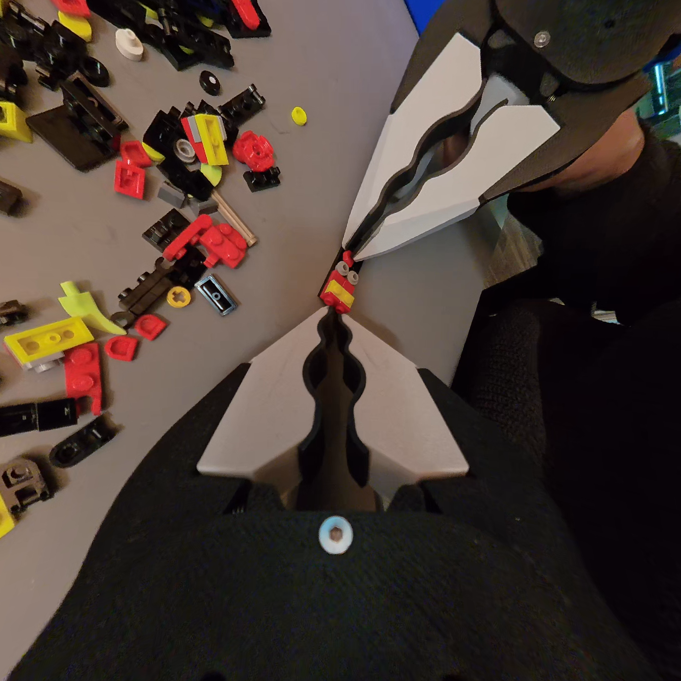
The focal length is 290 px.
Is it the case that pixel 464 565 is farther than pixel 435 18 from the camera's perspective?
No

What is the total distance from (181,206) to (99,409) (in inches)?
3.09

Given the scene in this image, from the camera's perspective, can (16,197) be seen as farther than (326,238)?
No

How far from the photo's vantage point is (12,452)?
7.9cm

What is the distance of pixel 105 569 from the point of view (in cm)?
4.9

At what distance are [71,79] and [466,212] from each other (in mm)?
154

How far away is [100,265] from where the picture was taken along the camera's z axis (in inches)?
3.75

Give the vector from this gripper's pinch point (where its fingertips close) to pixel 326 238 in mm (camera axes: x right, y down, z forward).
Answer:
(-8, -42, 6)

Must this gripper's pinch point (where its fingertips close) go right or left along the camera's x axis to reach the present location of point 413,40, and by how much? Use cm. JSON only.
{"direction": "right", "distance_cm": 6.0}

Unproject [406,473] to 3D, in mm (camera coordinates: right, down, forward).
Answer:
(15, 30, 65)

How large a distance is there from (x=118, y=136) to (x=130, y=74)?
0.04m

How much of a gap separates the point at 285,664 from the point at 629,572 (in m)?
0.16

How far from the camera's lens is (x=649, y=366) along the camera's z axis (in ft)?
0.56

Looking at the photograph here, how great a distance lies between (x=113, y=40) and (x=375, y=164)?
108 mm

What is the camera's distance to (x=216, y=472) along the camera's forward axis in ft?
0.21

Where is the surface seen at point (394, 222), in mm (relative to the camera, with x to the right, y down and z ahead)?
(27, -58, 139)

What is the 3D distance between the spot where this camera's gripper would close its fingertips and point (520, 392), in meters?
0.14

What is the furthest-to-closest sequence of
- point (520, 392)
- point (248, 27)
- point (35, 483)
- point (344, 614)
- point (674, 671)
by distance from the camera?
point (520, 392)
point (248, 27)
point (674, 671)
point (35, 483)
point (344, 614)

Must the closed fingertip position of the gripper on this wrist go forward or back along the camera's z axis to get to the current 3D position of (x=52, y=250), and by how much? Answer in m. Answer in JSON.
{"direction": "back", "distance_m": 0.064}

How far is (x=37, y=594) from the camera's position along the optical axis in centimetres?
8.0

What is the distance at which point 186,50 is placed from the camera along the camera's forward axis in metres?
0.12

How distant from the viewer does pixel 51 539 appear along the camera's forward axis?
8.3 centimetres

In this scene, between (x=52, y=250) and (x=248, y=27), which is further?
(x=248, y=27)

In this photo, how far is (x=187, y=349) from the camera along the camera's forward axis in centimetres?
11.0

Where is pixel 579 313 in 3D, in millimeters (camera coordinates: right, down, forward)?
(209, -24, 249)

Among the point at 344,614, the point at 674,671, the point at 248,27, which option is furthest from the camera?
the point at 248,27

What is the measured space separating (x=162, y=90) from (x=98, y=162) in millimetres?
42
